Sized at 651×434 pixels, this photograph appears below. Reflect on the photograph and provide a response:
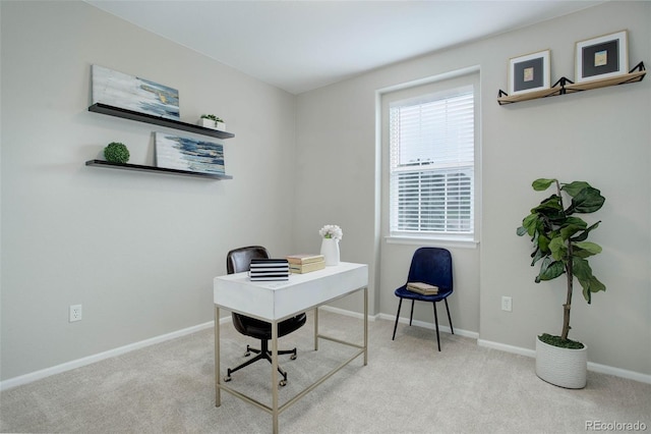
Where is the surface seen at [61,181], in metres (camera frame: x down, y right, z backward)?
(-0.26, -1.99, -2.41)

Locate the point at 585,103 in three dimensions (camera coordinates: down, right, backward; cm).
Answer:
(-89, 205, -252)

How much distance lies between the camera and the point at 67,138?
7.98 ft

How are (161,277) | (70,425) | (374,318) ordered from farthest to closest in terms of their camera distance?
1. (374,318)
2. (161,277)
3. (70,425)

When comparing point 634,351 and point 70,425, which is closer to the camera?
point 70,425

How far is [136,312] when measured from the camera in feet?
9.32

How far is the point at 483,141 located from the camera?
2.96 metres

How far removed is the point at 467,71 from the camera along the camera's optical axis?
315 cm

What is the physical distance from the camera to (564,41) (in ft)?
8.50

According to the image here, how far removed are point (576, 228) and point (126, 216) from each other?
3.50m

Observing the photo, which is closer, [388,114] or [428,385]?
[428,385]

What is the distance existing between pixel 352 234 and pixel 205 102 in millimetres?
2185

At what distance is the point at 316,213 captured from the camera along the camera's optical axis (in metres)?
4.21

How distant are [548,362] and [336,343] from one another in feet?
5.40

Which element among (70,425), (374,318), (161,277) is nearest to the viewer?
(70,425)

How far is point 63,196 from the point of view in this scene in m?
2.41

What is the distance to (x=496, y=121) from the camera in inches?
114

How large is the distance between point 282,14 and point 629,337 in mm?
3662

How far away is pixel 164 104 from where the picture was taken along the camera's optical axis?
2.95 meters

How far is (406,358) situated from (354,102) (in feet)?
9.34

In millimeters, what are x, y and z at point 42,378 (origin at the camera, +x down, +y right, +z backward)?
(1157, -2034, -2293)

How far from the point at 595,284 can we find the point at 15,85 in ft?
13.8

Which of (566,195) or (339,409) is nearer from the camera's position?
(339,409)
